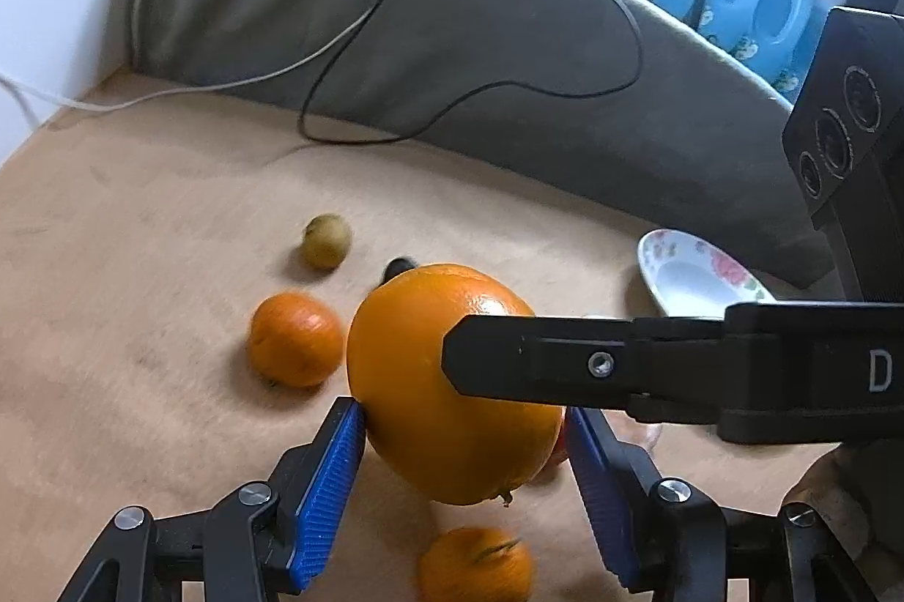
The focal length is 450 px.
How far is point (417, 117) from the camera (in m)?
0.357
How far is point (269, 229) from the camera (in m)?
0.232
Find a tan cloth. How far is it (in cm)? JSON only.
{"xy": [128, 359], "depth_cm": 14.5}
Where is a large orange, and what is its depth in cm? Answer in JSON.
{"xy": [458, 448], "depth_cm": 10.8}
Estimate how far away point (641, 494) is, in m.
0.076
